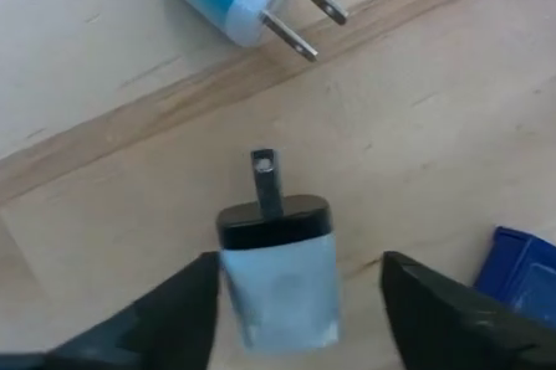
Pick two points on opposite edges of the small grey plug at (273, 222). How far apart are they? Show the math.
True size ≈ 4.9 cm
Edge pixels: (263, 149), (292, 350)
Apparent size = √((292 - 263)² + (350 - 149)²) = 203 px
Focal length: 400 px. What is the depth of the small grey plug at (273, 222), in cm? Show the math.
Depth = focal length × true size / apparent size = 400 × 4.9 / 203 = 9.7 cm
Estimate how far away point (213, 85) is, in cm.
11.6
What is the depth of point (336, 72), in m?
0.119
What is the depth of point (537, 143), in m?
0.128
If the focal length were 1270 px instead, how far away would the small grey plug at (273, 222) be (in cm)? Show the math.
Depth = focal length × true size / apparent size = 1270 × 4.9 / 203 = 30.7 cm
